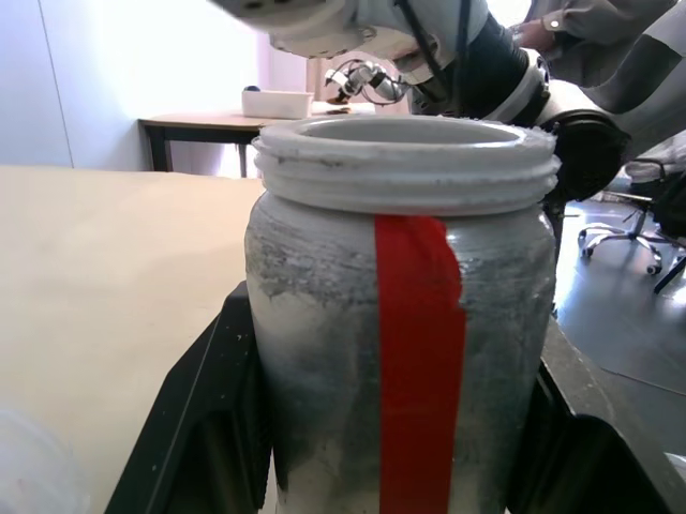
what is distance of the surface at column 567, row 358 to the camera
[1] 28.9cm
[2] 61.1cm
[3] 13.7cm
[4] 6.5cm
4
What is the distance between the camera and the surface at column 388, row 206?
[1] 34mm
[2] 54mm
2
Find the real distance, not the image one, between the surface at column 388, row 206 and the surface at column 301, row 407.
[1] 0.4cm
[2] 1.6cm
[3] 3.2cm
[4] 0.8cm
3
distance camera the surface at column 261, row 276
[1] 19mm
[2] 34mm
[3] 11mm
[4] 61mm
4
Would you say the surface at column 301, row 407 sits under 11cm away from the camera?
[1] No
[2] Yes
2
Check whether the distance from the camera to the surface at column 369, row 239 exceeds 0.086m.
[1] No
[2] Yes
1
